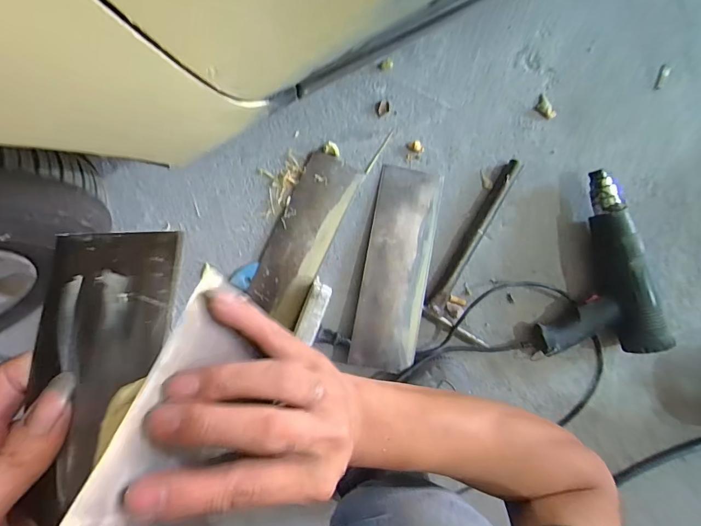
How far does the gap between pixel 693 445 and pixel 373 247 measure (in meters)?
0.649

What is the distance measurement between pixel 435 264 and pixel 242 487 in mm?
496

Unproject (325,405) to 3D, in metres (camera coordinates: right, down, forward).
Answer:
(-0.013, 0.074, 0.211)

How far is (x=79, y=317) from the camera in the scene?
0.200 metres

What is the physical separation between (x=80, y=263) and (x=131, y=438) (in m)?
0.094

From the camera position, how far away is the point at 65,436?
0.605ft

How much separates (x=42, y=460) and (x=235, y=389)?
0.088 metres

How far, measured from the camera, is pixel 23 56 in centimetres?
22.0

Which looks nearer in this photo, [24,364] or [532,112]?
[24,364]

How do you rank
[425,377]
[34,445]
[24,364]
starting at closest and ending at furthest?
1. [34,445]
2. [24,364]
3. [425,377]

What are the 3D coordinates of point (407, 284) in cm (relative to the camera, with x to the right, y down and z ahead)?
(8.9, 3.3, 62.8)

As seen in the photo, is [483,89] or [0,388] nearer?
[0,388]

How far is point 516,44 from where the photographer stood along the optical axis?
2.097ft

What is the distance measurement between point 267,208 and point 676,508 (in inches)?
32.60

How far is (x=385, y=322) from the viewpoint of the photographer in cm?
62.2

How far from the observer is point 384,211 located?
63.4 cm

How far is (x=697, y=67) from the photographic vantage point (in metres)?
0.592

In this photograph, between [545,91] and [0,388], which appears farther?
[545,91]

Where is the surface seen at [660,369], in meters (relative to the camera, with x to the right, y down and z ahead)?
(0.491, 0.168, 0.642)

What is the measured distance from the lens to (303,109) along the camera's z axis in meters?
0.632

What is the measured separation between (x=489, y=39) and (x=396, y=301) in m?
0.437

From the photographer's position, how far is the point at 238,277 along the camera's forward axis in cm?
61.8

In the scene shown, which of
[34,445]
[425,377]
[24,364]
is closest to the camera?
[34,445]
